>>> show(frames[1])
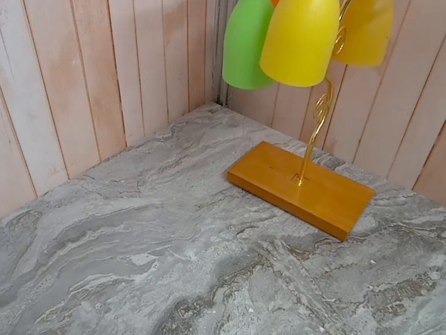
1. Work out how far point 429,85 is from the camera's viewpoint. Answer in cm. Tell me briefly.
Somewhere near 68.6 cm.
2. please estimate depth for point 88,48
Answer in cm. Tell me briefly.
Approximately 61.6 cm.
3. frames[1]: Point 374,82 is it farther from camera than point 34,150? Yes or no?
Yes.
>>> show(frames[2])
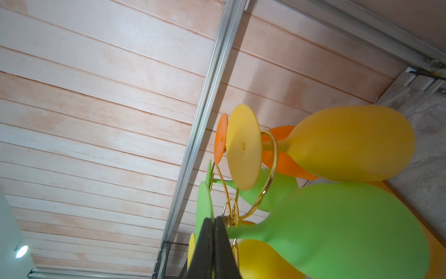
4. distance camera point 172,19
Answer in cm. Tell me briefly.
28.3 cm or so.
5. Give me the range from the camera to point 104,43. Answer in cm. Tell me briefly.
Depth: 30.1 cm.
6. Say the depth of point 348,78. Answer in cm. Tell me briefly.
34.3 cm or so.
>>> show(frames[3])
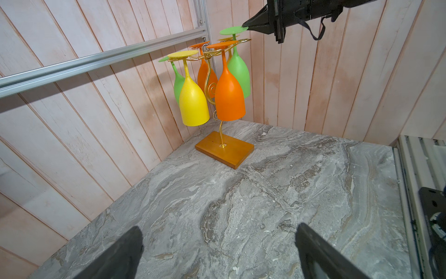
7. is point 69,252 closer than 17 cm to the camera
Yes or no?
No.
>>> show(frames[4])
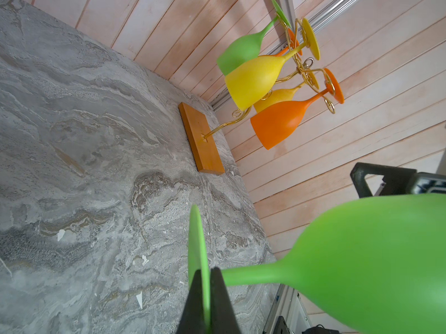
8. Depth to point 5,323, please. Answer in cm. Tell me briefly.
Maybe 14.5 cm.
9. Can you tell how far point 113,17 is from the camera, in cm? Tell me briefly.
It's 39.9 cm away.
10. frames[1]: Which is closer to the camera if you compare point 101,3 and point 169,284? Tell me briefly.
Point 169,284, it seems.
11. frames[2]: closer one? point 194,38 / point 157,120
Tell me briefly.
The nearer one is point 194,38.
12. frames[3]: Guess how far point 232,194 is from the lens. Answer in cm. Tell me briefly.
The depth is 46.3 cm.
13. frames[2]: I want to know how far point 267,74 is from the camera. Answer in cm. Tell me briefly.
Approximately 34.0 cm.
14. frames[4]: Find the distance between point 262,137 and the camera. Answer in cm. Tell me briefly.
43.2 cm or so.
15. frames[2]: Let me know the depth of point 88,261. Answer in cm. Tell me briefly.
75.1 cm from the camera.
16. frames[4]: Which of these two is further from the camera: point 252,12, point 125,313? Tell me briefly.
I think point 252,12.
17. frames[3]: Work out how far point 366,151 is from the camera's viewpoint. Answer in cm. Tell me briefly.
Roughly 49.4 cm.
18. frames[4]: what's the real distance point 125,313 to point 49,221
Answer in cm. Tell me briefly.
Looks like 14.3 cm.
